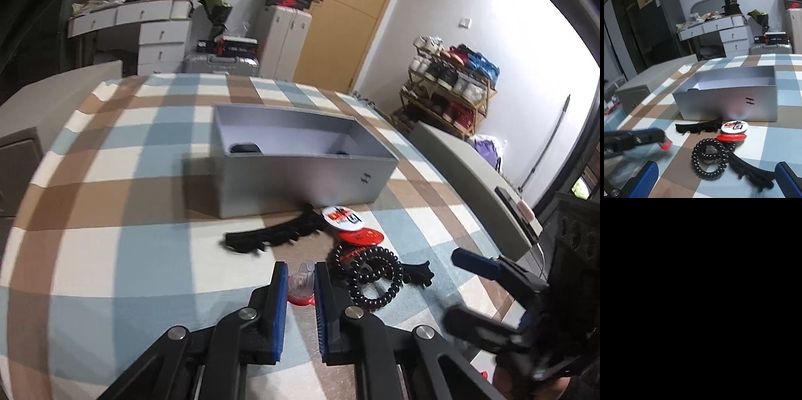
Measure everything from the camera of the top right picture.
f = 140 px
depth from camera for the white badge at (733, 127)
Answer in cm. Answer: about 20.4 cm
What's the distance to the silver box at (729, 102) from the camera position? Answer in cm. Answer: about 21.8 cm
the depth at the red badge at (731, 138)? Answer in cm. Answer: about 17.5 cm
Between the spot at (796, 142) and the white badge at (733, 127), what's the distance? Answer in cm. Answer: about 9.7 cm
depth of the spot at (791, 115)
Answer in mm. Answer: about 198 mm
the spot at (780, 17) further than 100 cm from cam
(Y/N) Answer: Y
